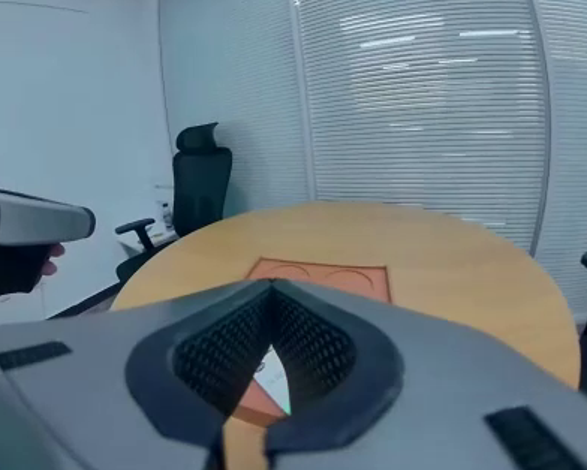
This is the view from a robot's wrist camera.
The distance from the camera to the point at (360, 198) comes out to 104.4 centimetres.
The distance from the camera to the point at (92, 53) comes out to 89.1 centimetres.
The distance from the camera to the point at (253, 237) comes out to 72.5 centimetres.
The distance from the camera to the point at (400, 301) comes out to 42.0 centimetres.
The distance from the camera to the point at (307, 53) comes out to 81.9 centimetres.
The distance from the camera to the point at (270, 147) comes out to 113.6 centimetres.
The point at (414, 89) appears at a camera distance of 73.0 centimetres.
